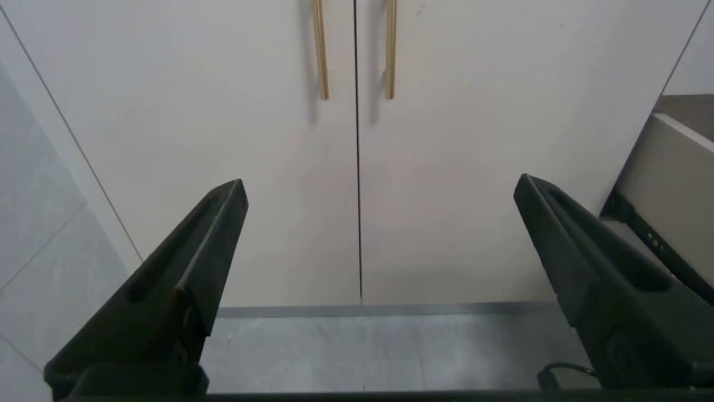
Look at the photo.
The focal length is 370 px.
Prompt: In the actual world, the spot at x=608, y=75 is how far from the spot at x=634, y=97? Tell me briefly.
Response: About 5.1 cm apart.

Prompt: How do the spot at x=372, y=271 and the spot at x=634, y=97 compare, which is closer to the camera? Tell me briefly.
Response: The spot at x=634, y=97 is the nearer one.

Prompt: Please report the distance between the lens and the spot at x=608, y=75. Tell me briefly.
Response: I'd say 42.2 cm.

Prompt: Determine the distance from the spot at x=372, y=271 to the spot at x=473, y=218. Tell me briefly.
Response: Roughly 18.9 cm.

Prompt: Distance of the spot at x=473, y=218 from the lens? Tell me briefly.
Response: Around 54.9 cm.

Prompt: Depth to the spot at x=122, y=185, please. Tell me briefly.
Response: The camera is 50.4 cm from the spot at x=122, y=185.

